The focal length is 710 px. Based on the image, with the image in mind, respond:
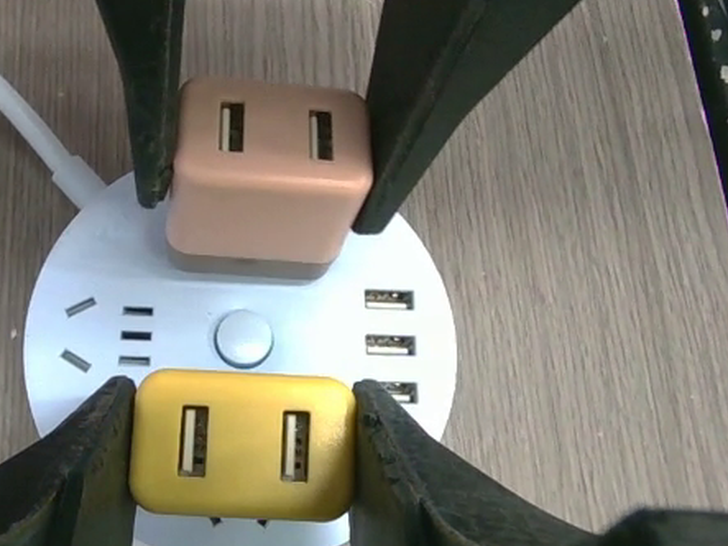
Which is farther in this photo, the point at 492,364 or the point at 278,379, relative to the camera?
the point at 492,364

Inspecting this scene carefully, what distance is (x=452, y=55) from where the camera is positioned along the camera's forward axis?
0.391 ft

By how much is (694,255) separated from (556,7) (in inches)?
6.20

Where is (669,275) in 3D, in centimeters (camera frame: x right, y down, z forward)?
(9.5, 0.1, 24.2)

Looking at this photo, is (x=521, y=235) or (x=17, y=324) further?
(x=521, y=235)

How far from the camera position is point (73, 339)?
161 mm

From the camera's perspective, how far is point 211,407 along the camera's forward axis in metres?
0.121

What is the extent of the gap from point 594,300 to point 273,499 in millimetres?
146

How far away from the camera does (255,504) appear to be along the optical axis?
0.388 feet

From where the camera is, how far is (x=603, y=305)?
0.765 ft

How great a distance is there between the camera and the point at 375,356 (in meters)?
0.178

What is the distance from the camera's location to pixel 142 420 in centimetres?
11.8

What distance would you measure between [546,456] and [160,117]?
0.149 m

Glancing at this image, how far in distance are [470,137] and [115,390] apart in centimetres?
15.6

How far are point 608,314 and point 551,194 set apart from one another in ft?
0.138

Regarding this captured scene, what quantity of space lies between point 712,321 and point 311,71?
15.0cm

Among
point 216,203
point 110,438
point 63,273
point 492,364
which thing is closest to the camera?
point 110,438

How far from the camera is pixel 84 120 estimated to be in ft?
0.705

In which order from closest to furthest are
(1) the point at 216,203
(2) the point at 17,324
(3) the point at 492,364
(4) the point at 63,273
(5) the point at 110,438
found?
(5) the point at 110,438, (1) the point at 216,203, (4) the point at 63,273, (2) the point at 17,324, (3) the point at 492,364

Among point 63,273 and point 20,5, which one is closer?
point 63,273

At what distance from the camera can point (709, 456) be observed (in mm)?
224

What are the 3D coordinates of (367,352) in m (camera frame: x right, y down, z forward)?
(0.000, 0.020, 0.178)

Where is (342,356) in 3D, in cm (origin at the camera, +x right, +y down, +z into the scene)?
(-0.6, 2.1, 17.6)
